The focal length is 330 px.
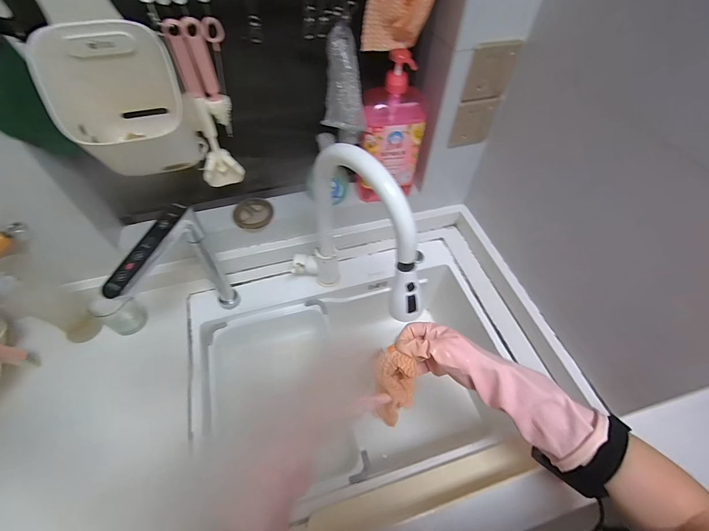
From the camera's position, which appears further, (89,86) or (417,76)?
(417,76)

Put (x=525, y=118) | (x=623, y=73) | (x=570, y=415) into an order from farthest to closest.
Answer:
(x=525, y=118) > (x=623, y=73) > (x=570, y=415)

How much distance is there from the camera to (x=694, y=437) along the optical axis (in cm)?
69.0

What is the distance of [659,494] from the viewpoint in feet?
0.998

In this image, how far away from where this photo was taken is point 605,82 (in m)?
0.469

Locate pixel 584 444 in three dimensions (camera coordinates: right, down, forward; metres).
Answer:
(0.237, 0.185, 0.344)

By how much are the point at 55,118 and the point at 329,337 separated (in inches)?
21.87

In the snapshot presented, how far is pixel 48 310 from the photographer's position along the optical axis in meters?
0.590

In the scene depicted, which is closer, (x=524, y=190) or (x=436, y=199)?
(x=524, y=190)

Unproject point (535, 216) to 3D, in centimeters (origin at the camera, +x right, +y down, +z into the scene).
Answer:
(35.5, -9.7, 65.1)

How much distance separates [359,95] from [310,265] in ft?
1.092

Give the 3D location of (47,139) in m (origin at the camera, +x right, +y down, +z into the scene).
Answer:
(-0.449, -0.184, 0.485)

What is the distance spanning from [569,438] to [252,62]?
0.836m

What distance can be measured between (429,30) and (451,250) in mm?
449

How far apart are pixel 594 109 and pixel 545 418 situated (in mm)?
443

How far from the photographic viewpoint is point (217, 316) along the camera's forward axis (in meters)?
0.698

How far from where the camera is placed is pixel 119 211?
641 mm

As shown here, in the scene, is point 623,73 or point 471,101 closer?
point 623,73

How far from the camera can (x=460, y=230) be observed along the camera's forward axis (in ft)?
2.718

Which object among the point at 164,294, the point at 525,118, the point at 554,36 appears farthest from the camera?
the point at 164,294

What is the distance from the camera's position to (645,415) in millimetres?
753

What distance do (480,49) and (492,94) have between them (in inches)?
3.68

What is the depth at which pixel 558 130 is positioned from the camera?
22.11 inches
